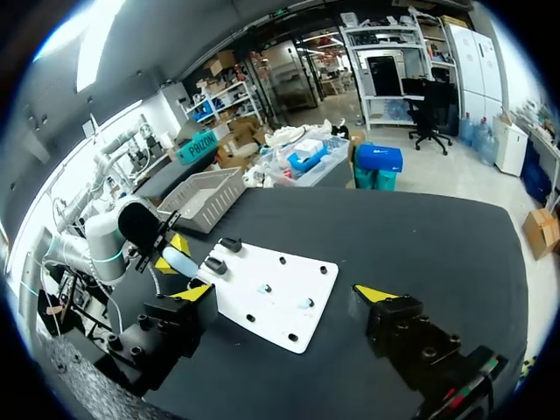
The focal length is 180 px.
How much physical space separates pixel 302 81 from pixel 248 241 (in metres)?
5.469

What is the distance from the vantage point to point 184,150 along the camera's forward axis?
1.297 meters

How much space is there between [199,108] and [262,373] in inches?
205.26

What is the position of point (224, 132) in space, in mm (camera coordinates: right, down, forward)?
(-1040, -1527, 2859)

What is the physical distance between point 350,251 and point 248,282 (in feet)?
0.649

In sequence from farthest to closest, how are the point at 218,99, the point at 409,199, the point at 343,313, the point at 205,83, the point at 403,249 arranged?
the point at 218,99
the point at 205,83
the point at 409,199
the point at 403,249
the point at 343,313

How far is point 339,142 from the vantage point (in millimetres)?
773

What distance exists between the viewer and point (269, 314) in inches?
10.62

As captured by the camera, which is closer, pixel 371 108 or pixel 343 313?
pixel 343 313

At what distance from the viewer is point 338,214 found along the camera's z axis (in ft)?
1.281

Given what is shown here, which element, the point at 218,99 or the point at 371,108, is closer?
the point at 371,108

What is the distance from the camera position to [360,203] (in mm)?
393

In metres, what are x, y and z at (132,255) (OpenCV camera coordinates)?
(-0.310, 0.073, 0.280)

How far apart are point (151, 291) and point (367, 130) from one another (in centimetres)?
320.3

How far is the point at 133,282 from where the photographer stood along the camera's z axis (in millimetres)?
464

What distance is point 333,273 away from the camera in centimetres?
28.7

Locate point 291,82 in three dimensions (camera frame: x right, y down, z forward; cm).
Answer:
(22.8, -394.3, 424.0)

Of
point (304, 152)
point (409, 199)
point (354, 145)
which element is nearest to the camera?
point (409, 199)

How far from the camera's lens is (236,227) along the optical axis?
0.480m

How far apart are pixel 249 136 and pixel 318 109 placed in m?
2.581

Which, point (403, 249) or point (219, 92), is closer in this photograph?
point (403, 249)

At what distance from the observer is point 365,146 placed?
1230 millimetres

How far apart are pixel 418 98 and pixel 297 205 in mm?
2680
